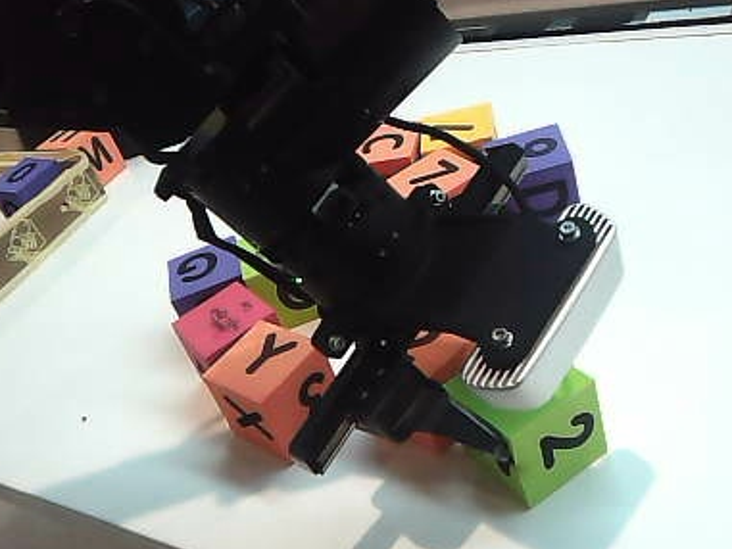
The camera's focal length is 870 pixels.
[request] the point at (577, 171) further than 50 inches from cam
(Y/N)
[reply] N
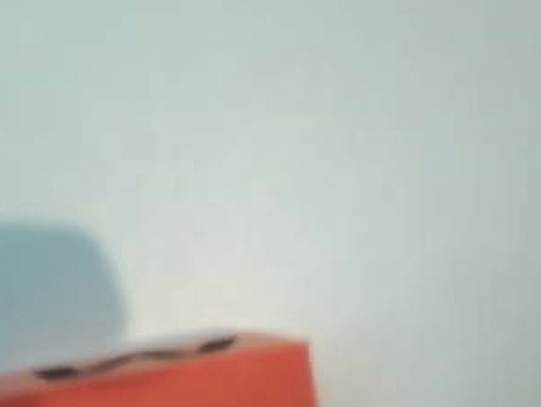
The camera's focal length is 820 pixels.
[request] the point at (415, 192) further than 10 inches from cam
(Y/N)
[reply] N
